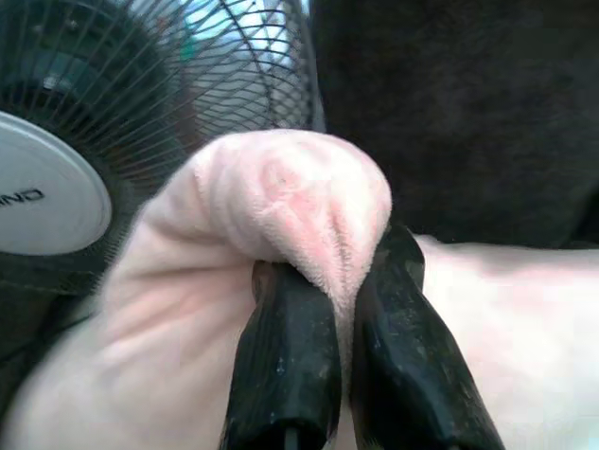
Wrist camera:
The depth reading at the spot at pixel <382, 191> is 3.1 in.
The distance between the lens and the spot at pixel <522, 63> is 8.3 in.
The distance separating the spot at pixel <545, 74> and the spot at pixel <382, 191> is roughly 7.8 in.
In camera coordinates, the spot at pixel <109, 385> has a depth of 4.4 in.
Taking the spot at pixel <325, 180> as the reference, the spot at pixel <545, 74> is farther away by 5.7 in.
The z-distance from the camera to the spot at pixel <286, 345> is 2.3 in.
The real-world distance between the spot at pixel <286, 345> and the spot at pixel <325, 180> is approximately 1.2 in.
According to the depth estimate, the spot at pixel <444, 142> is 10.7 in from the camera.
